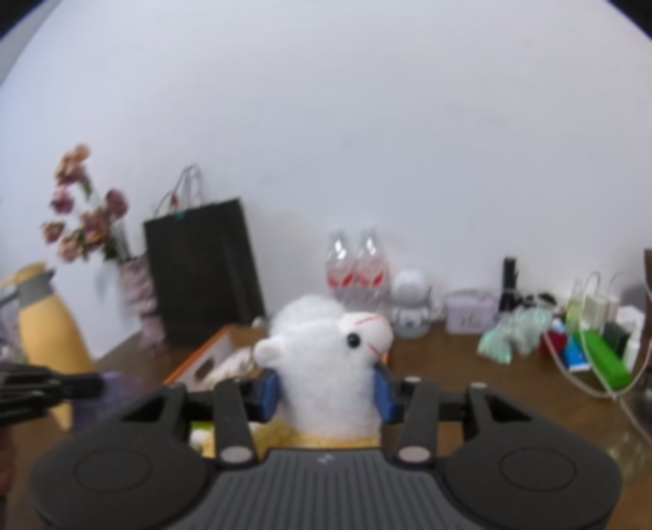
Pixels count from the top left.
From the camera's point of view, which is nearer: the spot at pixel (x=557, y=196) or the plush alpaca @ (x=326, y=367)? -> The plush alpaca @ (x=326, y=367).
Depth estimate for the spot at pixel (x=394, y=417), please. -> 9.6 cm.
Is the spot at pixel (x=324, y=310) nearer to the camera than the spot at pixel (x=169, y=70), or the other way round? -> The spot at pixel (x=324, y=310).
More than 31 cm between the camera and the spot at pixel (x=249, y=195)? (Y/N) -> Y.
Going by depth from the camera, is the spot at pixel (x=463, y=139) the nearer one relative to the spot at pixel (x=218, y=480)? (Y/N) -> N.
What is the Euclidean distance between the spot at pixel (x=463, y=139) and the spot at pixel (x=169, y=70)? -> 78.2 cm.
